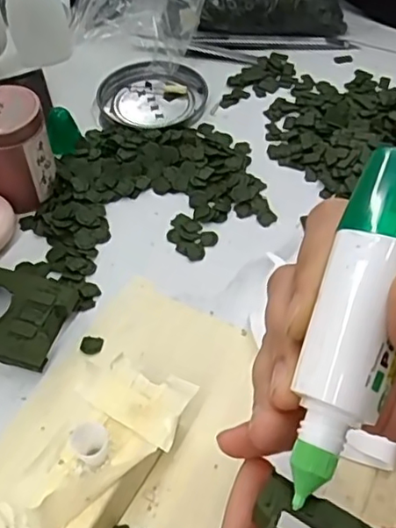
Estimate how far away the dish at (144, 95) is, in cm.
44.2
